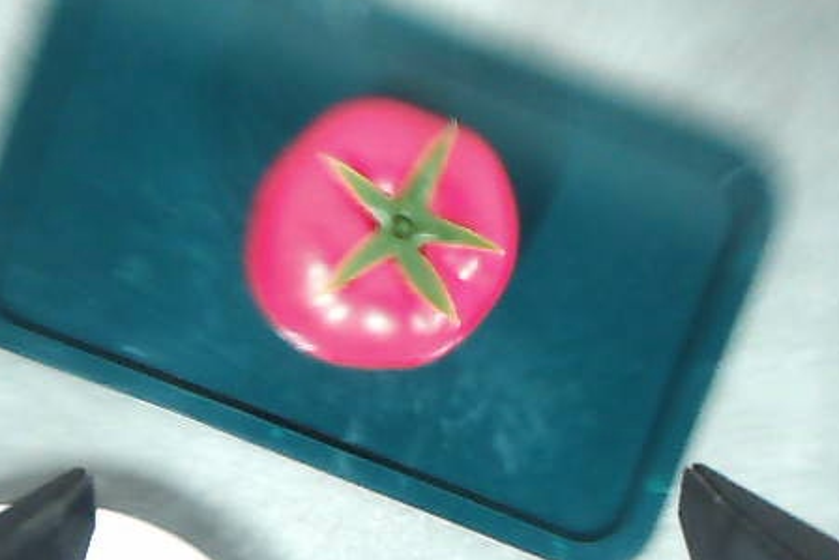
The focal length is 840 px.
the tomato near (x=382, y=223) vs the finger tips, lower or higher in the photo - Higher.
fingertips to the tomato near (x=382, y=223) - 120 mm.
